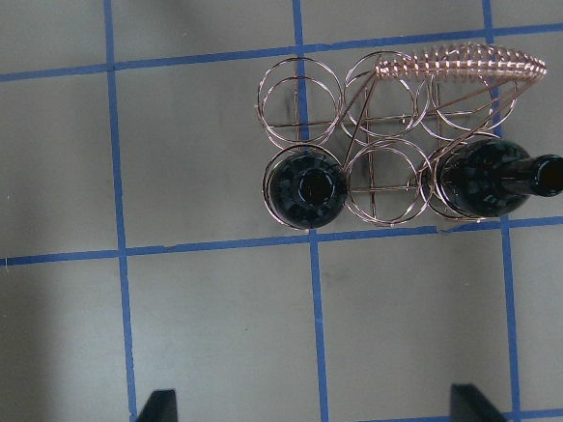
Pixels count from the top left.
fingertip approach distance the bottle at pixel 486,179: 9.3 inches
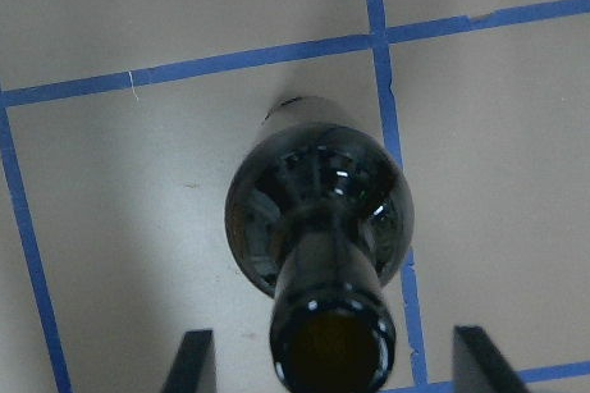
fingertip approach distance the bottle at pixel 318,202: 1.5 inches
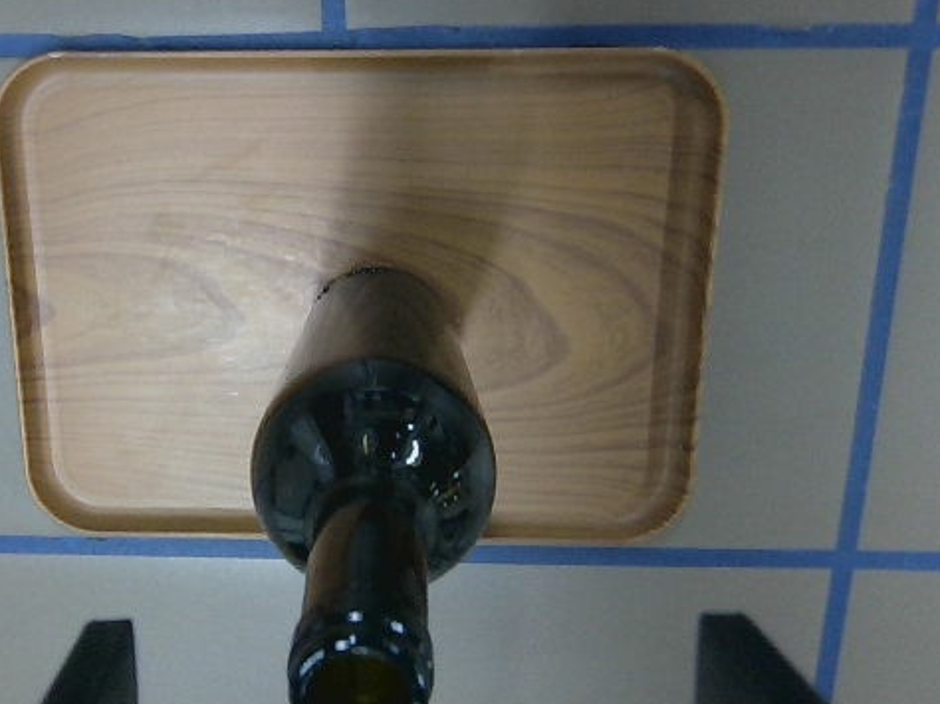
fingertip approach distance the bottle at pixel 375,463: 3.2 inches
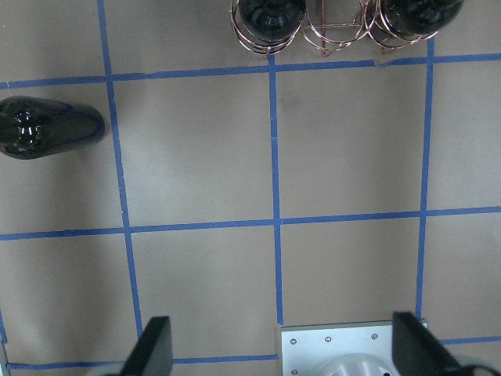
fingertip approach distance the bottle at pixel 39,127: 9.8 inches
